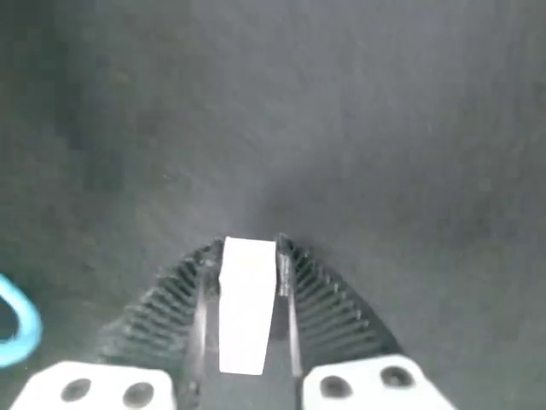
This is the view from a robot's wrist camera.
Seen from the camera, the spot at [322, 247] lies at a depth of 142 millimetres.
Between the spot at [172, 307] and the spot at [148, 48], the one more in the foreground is the spot at [172, 307].
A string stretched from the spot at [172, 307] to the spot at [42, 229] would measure 79 millimetres.
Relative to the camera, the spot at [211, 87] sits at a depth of 124 millimetres.
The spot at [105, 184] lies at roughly 138 millimetres from the camera.
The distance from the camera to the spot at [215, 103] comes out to 126 millimetres.
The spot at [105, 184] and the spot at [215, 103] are 50 millimetres apart.
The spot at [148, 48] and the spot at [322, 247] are 89 millimetres apart.
